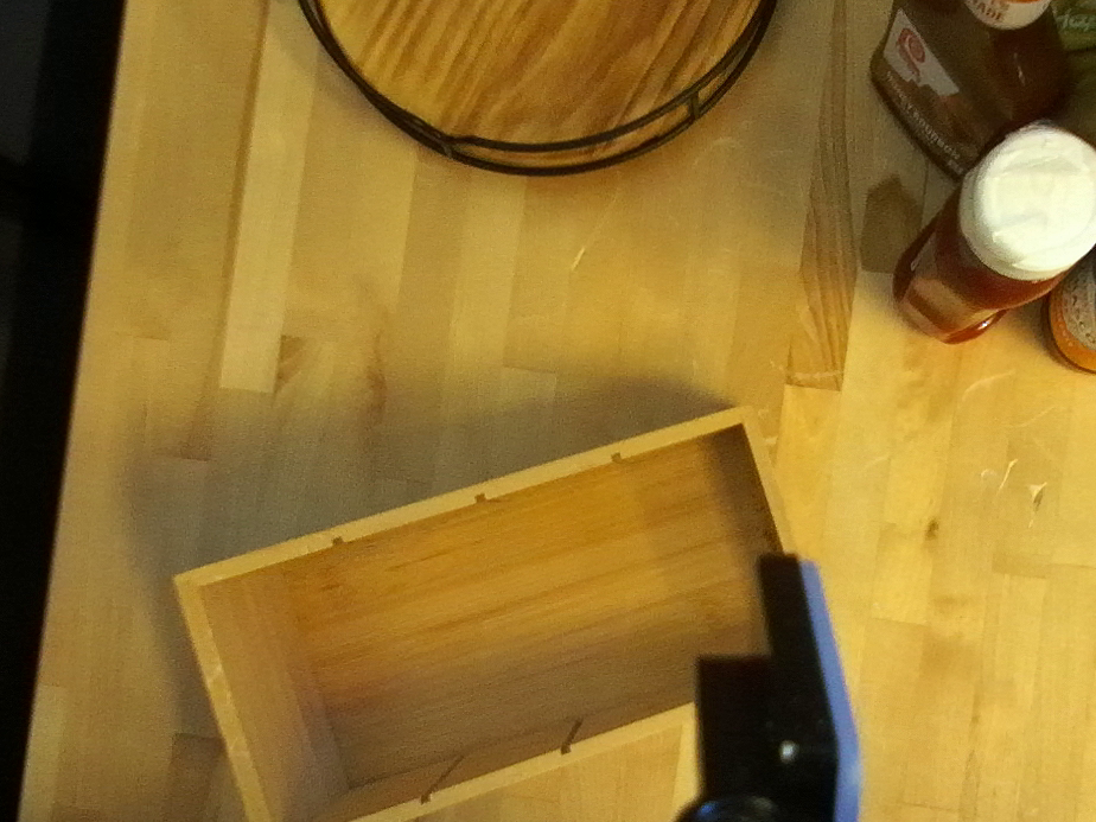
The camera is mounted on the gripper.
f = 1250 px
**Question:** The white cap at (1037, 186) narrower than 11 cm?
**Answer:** Yes

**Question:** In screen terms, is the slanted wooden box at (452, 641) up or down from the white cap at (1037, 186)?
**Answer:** Down

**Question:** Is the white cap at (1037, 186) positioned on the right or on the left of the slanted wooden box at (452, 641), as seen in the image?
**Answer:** Right

